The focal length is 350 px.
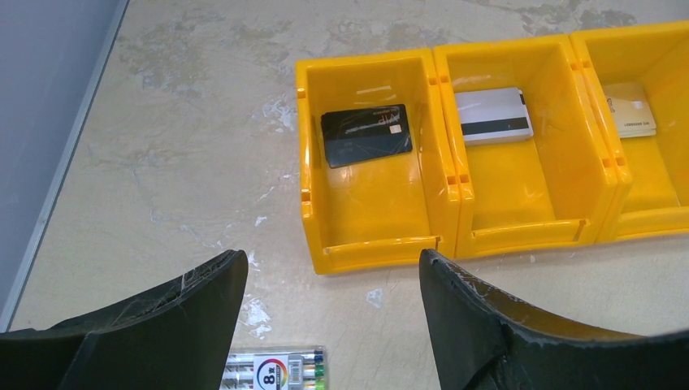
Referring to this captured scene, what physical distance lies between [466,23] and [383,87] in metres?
0.154

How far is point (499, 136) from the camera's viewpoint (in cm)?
34.0

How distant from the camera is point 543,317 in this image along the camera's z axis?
0.252 ft

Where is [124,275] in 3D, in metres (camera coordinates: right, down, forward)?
(-0.218, 0.075, 0.334)

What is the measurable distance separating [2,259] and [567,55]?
22.19 inches

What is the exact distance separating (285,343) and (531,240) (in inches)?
9.14

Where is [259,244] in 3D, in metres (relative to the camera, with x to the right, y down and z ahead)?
(-0.087, 0.045, 0.337)

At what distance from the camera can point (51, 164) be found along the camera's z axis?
38.4 cm

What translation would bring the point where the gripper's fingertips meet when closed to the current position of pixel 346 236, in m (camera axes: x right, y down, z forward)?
(0.005, 0.012, 0.186)

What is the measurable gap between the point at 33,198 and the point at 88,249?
0.098 m

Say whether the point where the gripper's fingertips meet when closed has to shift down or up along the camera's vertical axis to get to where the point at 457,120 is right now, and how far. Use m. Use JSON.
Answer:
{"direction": "up", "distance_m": 0.087}

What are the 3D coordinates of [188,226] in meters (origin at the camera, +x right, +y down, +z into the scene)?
(-0.161, 0.028, 0.345)

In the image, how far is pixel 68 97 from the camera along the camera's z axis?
402mm

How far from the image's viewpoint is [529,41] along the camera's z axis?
300mm

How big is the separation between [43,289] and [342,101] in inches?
13.54

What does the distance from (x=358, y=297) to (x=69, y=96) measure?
1.326 feet

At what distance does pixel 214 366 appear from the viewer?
0.365 ft

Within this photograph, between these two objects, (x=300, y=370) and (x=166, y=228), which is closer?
(x=300, y=370)

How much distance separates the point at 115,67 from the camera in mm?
402

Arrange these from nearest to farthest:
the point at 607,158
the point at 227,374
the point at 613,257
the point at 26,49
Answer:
1. the point at 607,158
2. the point at 227,374
3. the point at 613,257
4. the point at 26,49

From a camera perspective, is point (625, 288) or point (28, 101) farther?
point (28, 101)

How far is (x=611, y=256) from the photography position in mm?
321

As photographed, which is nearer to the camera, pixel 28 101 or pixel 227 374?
pixel 227 374

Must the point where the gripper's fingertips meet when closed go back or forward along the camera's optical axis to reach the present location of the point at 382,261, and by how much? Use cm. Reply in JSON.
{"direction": "forward", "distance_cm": 14.8}

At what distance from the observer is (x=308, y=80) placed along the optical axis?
30.4 centimetres

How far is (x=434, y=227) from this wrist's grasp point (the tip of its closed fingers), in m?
0.183

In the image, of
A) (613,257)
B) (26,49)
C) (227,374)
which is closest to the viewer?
(227,374)
